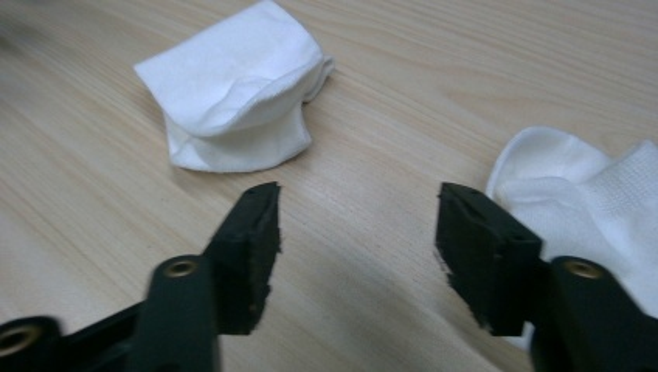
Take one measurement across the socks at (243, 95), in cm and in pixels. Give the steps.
Real size ≈ 8.2 cm
Opposite edges: (166, 135), (324, 54)
Apparent size = √((324 - 166)² + (135 - 54)²) = 178 px
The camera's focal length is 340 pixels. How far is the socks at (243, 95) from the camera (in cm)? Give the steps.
Depth = focal length · real size / apparent size = 340 · 8.2 / 178 = 15.7 cm
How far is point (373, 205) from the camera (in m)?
0.144
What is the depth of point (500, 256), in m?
0.068
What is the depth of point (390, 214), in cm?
14.2
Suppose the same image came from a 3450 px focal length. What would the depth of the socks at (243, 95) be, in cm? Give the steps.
Depth = focal length · real size / apparent size = 3450 · 8.2 / 178 = 158.9 cm
